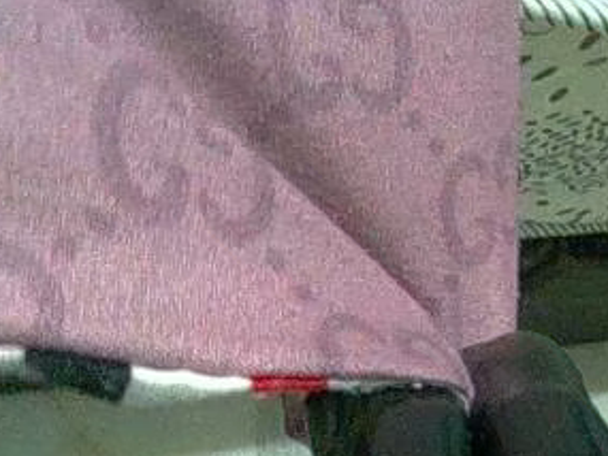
Does pixel (506, 220) lie farther from the camera than pixel (338, 386)? Return JSON.
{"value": true}
Less than 14 cm from the camera: is that where pixel (423, 348) is? Return JSON.
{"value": true}
What is the true 3D distance from pixel (242, 233) to pixel (338, 386)? Measure in centimetres. Return JSON.
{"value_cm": 1.9}
Pixel (286, 131): more than 6.4 cm from the lens or not? Return JSON.
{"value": true}
distance camera pixel (432, 150)
Measure in centimetres. Return JSON.
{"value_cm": 10.1}
